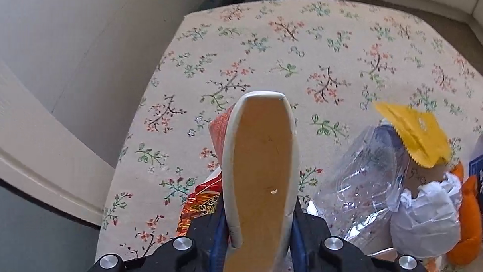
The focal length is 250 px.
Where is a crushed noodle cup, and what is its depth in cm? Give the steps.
Location: (260, 180)
Edges: (223, 197), (293, 211)
Size in pixels = √((293 - 223)² + (211 - 197)²) = 71 px
Physical size ≈ 2.9 cm
Depth = focal length · physical size / size in pixels = 250 · 2.9 / 71 = 10.2 cm
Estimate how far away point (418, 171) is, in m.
0.233
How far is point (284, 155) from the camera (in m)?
0.102
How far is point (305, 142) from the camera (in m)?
0.261
